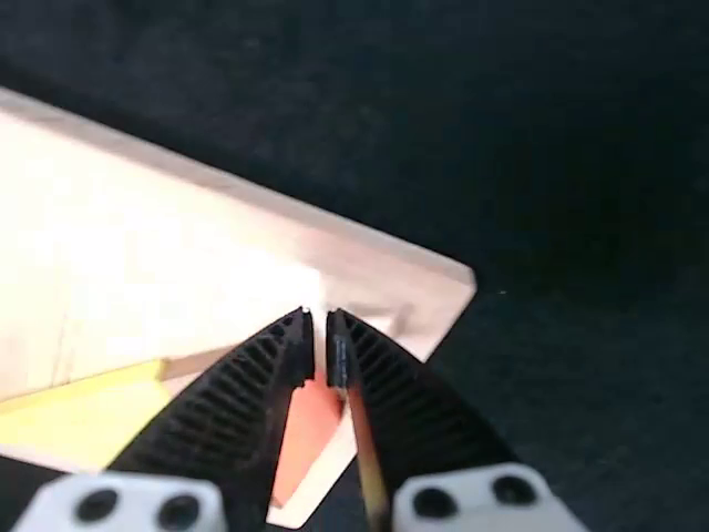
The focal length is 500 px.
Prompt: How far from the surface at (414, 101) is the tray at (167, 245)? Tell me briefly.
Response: Close to 6.5 centimeters.

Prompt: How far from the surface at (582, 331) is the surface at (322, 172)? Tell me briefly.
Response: Close to 8.1 centimeters.

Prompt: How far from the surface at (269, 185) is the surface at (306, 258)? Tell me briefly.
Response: Close to 1.9 centimeters.

